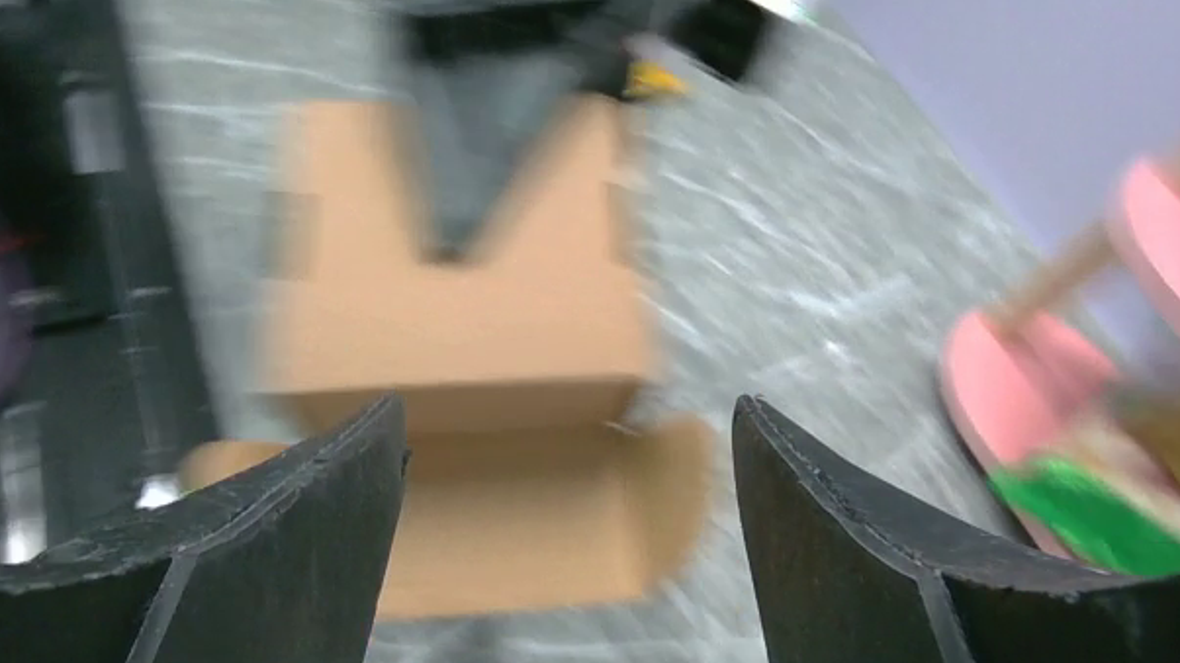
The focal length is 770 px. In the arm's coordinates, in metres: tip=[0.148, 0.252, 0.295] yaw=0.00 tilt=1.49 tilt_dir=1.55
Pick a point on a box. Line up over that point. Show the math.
Box: at (515, 353)
Spot straight below the gripper: (490, 588)
Offset right in the picture ≈ -0.005 m (measured parallel to the ground, though from here the point appears right of the landing spot)
Offset up in the picture ≈ 0.048 m
Picture right, in the arm's axes = (cos(yaw), sin(yaw)) = (cos(0.00), sin(0.00)) = (1.000, 0.000)
Picture up, in the arm's axes = (-sin(yaw), cos(yaw)) = (0.000, 1.000)
Move = offset right × picture right + offset up × picture up = -0.005 × (1.000, 0.000) + 0.048 × (0.000, 1.000) = (-0.005, 0.048) m
New position = tip + move = (0.148, 0.252) + (-0.005, 0.048) = (0.143, 0.300) m
Length of the move = √((-0.005)² + 0.048²) = 0.048 m
Lined up already (within 0.02 m)? 0.048 ≥ 0.02, so no
